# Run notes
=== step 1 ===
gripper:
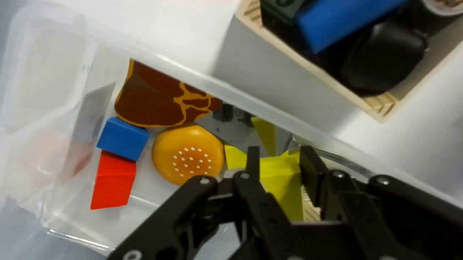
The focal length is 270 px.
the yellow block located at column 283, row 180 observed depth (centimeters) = 16.2
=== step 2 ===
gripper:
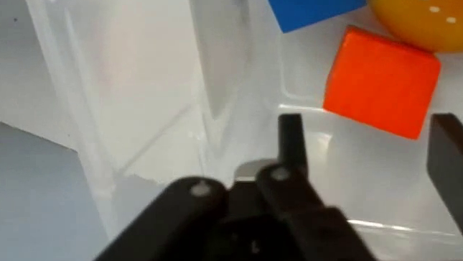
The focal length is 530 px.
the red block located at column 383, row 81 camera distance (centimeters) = 22.2
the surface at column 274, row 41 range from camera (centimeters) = 26.2
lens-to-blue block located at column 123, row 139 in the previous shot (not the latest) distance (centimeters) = 23.0
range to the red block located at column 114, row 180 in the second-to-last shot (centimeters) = 23.4
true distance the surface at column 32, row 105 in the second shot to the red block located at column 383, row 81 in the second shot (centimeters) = 25.6
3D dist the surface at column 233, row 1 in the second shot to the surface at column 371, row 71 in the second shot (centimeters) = 6.7
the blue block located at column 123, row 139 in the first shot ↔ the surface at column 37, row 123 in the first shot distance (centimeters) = 11.0
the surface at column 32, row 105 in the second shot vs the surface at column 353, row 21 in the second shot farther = surface at column 32, row 105 in the second shot
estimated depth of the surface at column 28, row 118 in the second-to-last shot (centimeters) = 26.6
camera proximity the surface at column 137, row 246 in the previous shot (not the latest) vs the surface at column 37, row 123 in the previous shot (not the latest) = surface at column 137, row 246 in the previous shot (not the latest)
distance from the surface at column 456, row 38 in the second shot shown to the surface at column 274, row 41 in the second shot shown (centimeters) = 9.2
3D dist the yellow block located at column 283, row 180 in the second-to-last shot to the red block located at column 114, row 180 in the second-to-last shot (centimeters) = 15.4
